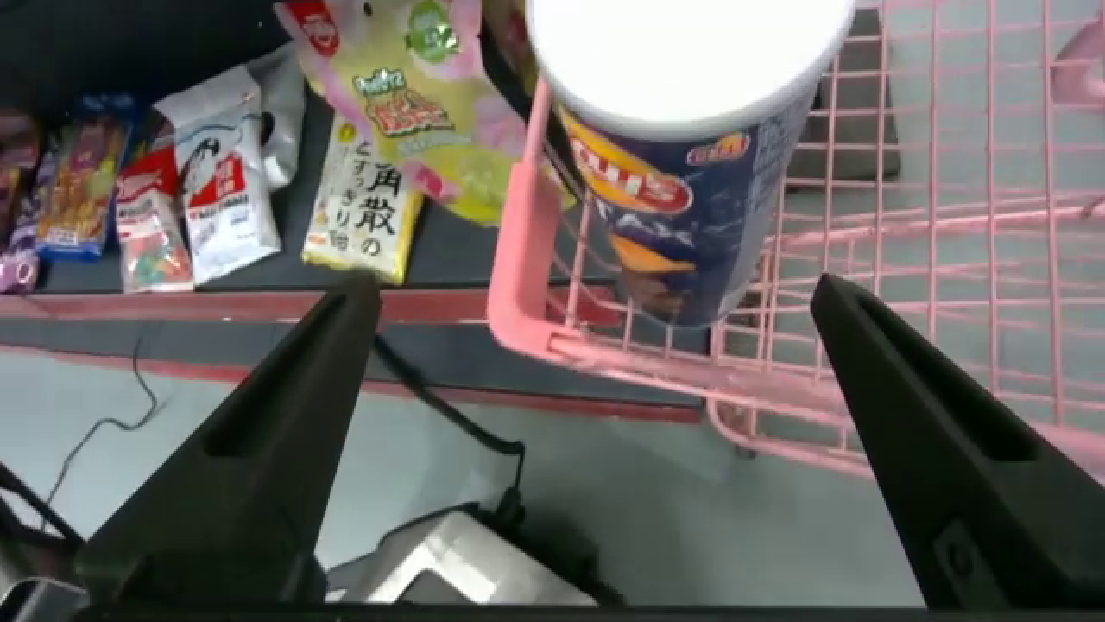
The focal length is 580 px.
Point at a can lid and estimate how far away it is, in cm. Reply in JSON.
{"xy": [669, 69], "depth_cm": 12.8}
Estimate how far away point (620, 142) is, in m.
0.142
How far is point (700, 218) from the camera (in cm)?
17.7
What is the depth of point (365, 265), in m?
0.544
